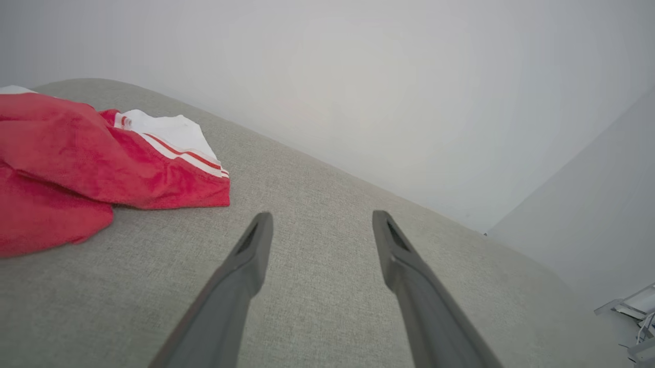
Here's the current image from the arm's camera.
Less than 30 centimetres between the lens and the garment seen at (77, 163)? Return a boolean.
True

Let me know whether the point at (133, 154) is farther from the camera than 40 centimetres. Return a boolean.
False

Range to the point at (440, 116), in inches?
21.8 inches

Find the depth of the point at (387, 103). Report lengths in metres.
0.536 metres

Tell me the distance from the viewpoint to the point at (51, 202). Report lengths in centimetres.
16.0 centimetres

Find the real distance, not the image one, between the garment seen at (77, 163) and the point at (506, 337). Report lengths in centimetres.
45.1 centimetres

